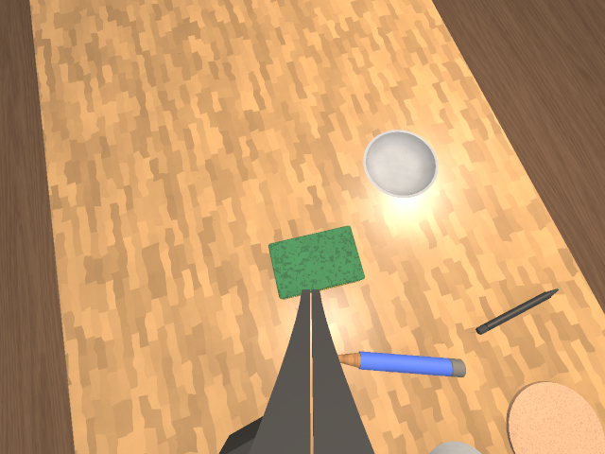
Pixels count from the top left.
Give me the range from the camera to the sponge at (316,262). Roughly 11.5 in.
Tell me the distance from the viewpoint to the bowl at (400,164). Roughly 13.8 in from the viewpoint.
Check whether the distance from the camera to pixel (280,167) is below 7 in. no
